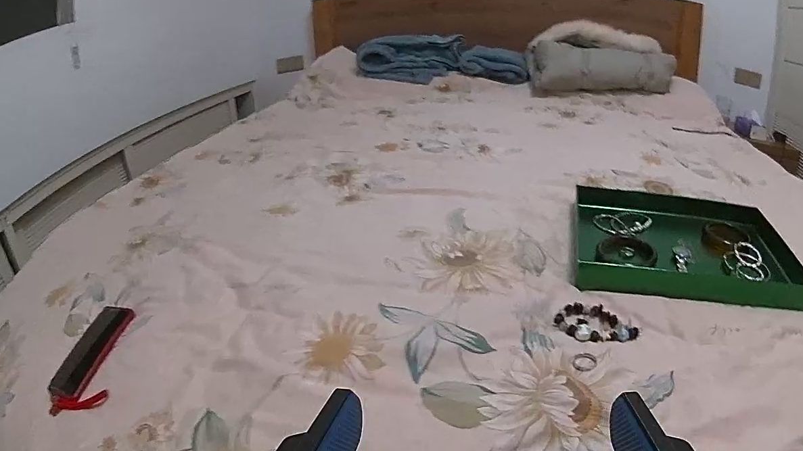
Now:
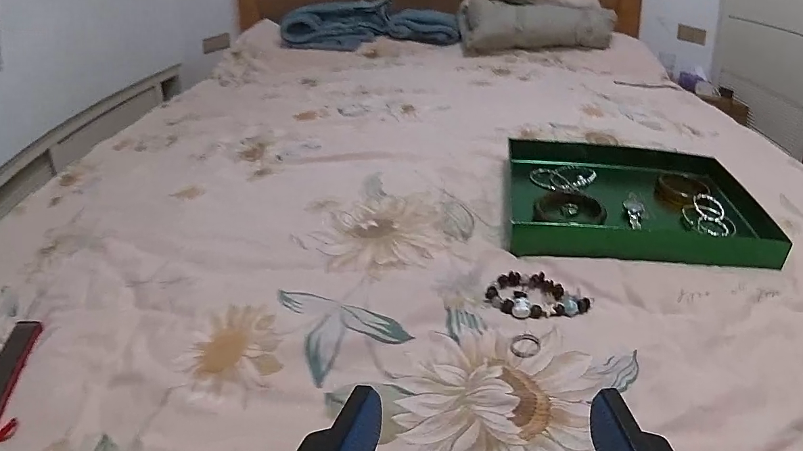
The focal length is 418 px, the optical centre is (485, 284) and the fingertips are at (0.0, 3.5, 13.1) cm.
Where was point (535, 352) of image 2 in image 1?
[592, 367]
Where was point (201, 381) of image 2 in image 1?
[311, 371]
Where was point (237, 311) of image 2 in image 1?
[342, 318]
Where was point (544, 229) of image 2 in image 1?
[605, 269]
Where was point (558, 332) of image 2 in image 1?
[611, 353]
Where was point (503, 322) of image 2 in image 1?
[567, 342]
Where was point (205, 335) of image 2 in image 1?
[313, 335]
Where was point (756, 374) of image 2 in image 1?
[773, 397]
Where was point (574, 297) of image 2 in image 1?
[626, 326]
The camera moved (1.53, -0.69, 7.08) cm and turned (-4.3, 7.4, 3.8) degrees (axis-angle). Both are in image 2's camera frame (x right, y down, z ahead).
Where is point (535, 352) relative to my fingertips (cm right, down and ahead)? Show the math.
In image 1: (592, 367)
Lens distortion: too large to triangulate
Depth ≈ 28.0 cm
Right of the camera = (x − centre x) × depth / focal length = (535 − 485) × 28.0 / 418 = 3.3 cm
Down from the camera = (y − centre y) × depth / focal length = (352 − 284) × 28.0 / 418 = 4.6 cm
Offset = (right, down, depth) − fingertips = (3.3, 4.6, 28.0) − (0.0, 3.5, 13.1) = (3.3, 1.1, 14.9) cm
Would the fingertips close on that exact spot? no
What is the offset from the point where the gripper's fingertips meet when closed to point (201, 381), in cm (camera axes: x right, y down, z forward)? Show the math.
In image 1: (311, 371)
Lens distortion: too large to triangulate
Depth ≈ 23.4 cm
Right of the camera ≈ -19.7 cm
Down from the camera ≈ 6.7 cm
Offset = (right, down, depth) − fingertips = (-19.7, 6.7, 23.4) − (0.0, 3.5, 13.1) = (-19.7, 3.2, 10.3) cm
Would the fingertips close on that exact spot? no
